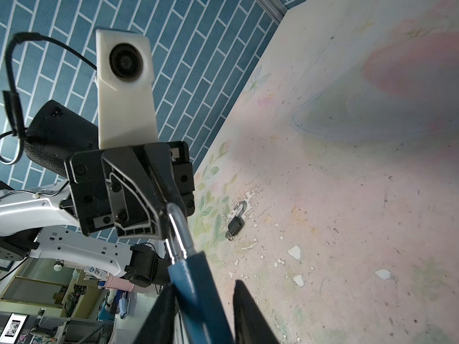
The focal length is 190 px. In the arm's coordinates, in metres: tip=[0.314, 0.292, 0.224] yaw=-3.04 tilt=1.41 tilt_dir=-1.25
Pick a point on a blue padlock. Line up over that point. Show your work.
Blue padlock: at (198, 286)
Spot straight below the gripper: (386, 342)
Offset right in the image ≈ 0.017 m (measured in the arm's xy plane; from this camera angle, the point appears left of the landing spot)
Offset up in the image ≈ -0.006 m (measured in the arm's xy plane; from this camera angle, the point appears above the landing spot)
Image right, in the arm's axes = (cos(yaw), sin(yaw)) = (cos(-3.04), sin(-3.04)) = (-0.995, -0.101)
Image up, in the arm's axes = (-sin(yaw), cos(yaw)) = (0.101, -0.995)
Move = offset right · image right + offset up · image up = 0.017 · (-0.995, -0.101) + (-0.006) · (0.101, -0.995) = (-0.018, 0.004) m
Goal = tip + move = (0.314, 0.292) + (-0.018, 0.004) = (0.296, 0.296) m
Distance to move = √((-0.018)² + 0.004²) = 0.018 m
Lined up already (within 0.02 m)? 0.018 < 0.02, so yes
